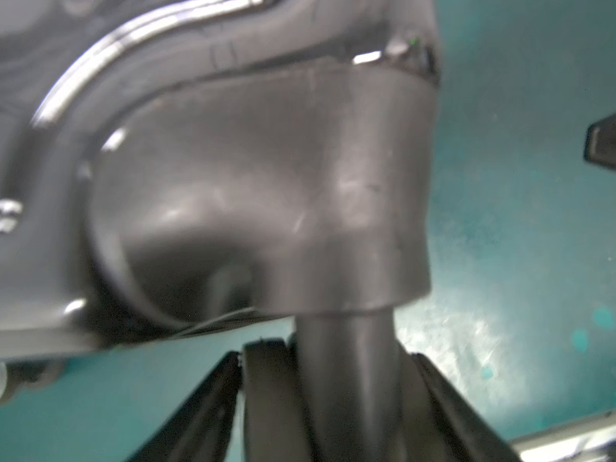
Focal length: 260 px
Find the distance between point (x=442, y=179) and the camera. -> 254 mm
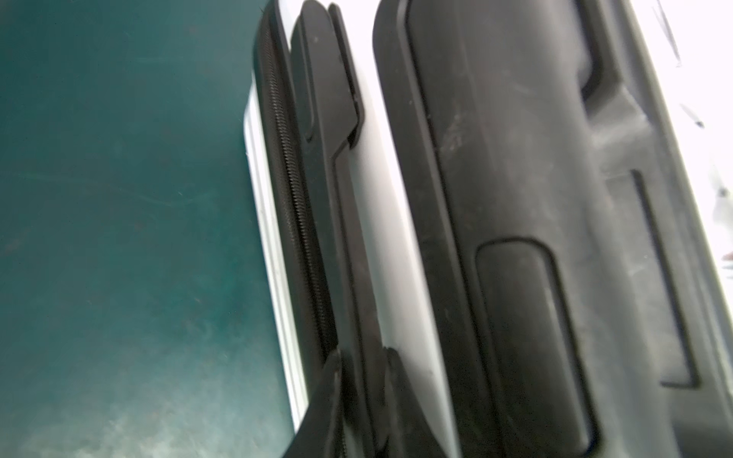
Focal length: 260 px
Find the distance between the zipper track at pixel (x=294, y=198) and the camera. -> 103 mm
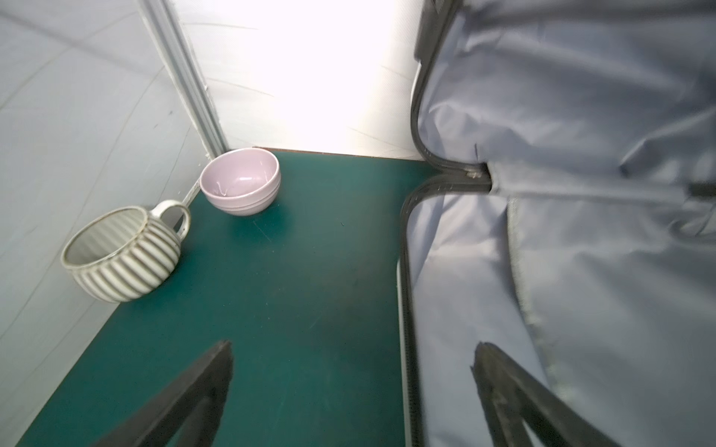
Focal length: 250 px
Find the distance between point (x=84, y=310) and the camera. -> 292 mm
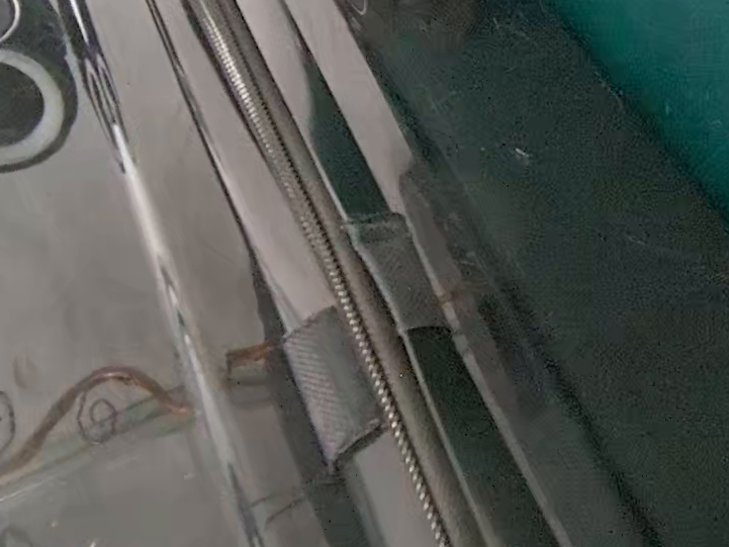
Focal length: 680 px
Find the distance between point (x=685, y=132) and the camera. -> 186 mm
